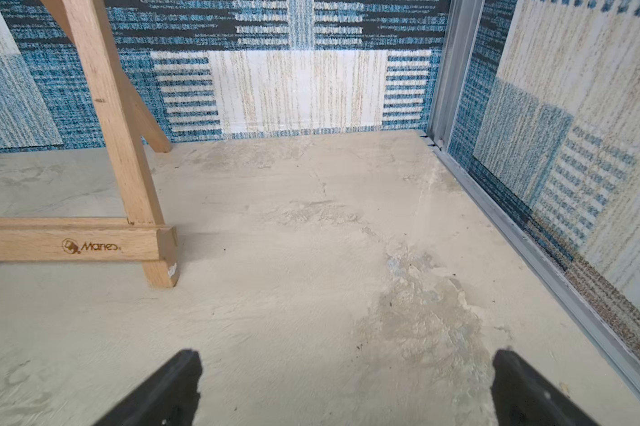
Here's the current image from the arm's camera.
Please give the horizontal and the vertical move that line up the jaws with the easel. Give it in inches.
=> left by 6.9in, up by 3.8in
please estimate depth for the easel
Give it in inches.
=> 7.8in
